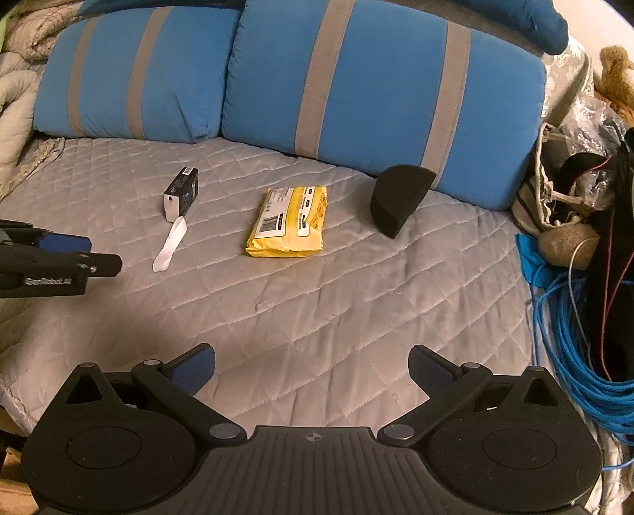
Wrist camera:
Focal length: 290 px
the surface at (108, 132) to the surface at (336, 276) dist = 63.8 cm
the surface at (367, 349) distance to camera = 27.5 cm
farther from camera (the surface at (262, 308) vs the surface at (327, 232)) = the surface at (327, 232)
